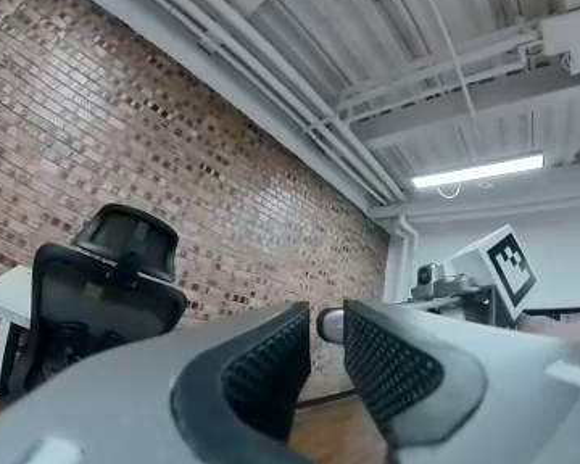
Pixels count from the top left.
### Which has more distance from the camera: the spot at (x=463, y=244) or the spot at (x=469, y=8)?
Farther: the spot at (x=463, y=244)

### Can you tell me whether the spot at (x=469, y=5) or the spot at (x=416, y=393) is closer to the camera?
It's the spot at (x=416, y=393).

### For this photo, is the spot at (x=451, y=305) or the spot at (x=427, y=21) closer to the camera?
The spot at (x=451, y=305) is the nearer one.

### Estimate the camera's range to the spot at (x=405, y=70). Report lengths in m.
About 2.29 metres.

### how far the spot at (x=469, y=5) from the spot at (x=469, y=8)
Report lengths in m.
Roughly 0.04 metres.

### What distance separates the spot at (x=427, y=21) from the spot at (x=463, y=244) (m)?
roughly 3.73 metres

